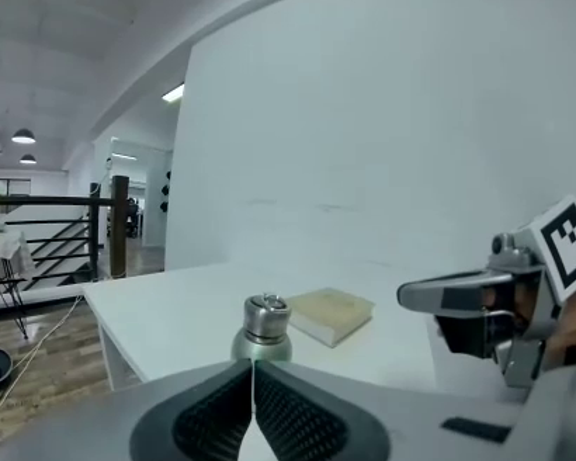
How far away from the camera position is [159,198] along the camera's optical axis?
14.861 ft

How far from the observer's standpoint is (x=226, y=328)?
1.291ft

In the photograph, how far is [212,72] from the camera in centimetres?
104.0

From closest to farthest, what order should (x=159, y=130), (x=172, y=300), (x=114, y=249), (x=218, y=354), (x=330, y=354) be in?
1. (x=218, y=354)
2. (x=330, y=354)
3. (x=172, y=300)
4. (x=114, y=249)
5. (x=159, y=130)

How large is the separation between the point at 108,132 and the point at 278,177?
4.50 m

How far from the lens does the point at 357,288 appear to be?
68.7 centimetres

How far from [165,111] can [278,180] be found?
14.804 ft

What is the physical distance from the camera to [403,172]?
0.63 meters

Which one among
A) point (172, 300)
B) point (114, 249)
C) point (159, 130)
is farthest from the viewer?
point (159, 130)

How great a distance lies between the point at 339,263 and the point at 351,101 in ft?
1.86

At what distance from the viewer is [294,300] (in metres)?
0.51

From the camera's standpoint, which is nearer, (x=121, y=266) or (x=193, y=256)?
(x=193, y=256)

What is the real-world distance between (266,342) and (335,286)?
1.809ft

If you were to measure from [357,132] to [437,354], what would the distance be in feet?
2.49

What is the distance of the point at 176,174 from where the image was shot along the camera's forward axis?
116.9 cm

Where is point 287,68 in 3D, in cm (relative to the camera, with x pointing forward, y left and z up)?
(82.1, -1.9, 70.2)

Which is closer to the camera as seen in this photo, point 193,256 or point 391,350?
point 391,350

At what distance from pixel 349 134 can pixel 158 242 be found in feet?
17.28

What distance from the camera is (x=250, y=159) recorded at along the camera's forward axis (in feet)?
2.96

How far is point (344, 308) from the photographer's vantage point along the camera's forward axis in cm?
49.1

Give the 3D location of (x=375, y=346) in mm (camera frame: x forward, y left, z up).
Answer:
(413, -198, -244)

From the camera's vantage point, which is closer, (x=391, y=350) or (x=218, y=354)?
(x=218, y=354)

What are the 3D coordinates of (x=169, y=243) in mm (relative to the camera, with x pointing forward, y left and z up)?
(1193, 737, -73)
